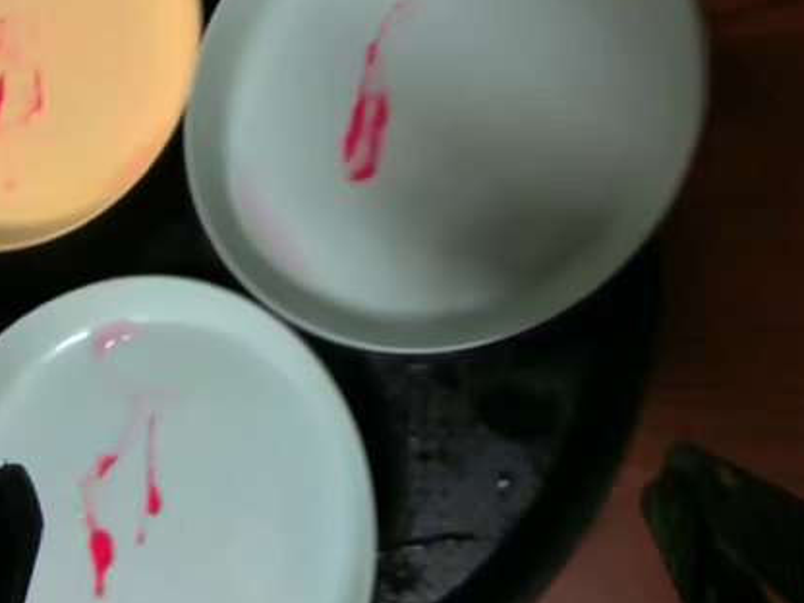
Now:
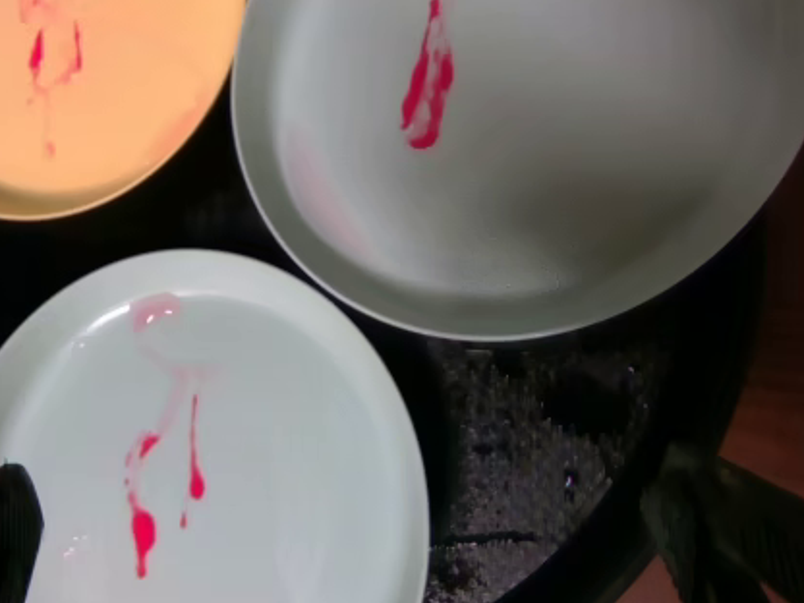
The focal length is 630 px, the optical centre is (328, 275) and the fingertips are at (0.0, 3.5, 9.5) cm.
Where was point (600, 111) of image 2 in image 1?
[520, 144]
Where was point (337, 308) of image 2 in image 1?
[287, 329]
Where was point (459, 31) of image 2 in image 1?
[394, 75]
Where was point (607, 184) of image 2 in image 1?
[529, 209]
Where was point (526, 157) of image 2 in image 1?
[457, 187]
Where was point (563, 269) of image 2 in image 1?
[493, 286]
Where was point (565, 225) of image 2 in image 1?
[493, 247]
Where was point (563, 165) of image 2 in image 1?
[489, 193]
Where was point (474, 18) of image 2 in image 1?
[408, 63]
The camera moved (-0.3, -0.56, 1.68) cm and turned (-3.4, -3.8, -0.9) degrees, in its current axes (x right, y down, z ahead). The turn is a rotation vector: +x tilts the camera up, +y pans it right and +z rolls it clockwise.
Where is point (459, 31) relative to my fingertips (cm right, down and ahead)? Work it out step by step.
Match in image 1: (394, 75)
Lens distortion: small
Corrected for the turn = (394, 75) rotated by (3.4, 3.8, 0.9) degrees = (442, 32)
Parallax in x = 442 - 459 = -17 px
Pixels from centre = 442 - 328 = 114 px
Depth = (focal length * move right - pixels from centre * move ahead) / parallax = (630 * (-0.3) - 114 * 1.68) / (-17) = (-189 - 191.52) / (-17) = -380.52 / (-17) = 22.4 cm
Right of the camera = (x - centre x) * depth / focal length = (459 - 328) * 22.4 / 630 = 4.7 cm
Down from the camera = (y - centre y) * depth / focal length = (31 - 275) * 22.4 / 630 = -8.7 cm
From the fingertips = (right, down, depth) - fingertips = (4.7, -8.7, 22.4) - (0.0, 3.5, 9.5) = (4.7, -12.2, 12.9) cm
Between the fingers? no
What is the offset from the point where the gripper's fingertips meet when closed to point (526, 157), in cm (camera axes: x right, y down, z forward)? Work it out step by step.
Match in image 1: (457, 187)
Lens distortion: small
Corrected for the turn = (457, 187) rotated by (3.4, 3.8, 0.9) degrees = (504, 149)
Parallax in x = 504 - 526 = -22 px
Pixels from centre = 504 - 328 = 176 px
Depth = (focal length * move right - pixels from centre * move ahead) / parallax = (630 * (-0.3) - 176 * 1.68) / (-22) = (-189 - 295.68) / (-22) = -484.68 / (-22) = 22.0 cm
Right of the camera = (x - centre x) * depth / focal length = (526 - 328) * 22.0 / 630 = 6.9 cm
Down from the camera = (y - centre y) * depth / focal length = (157 - 275) * 22.0 / 630 = -4.1 cm
From the fingertips = (right, down, depth) - fingertips = (6.9, -4.1, 22.0) - (0.0, 3.5, 9.5) = (6.9, -7.6, 12.5) cm
Between the fingers? no
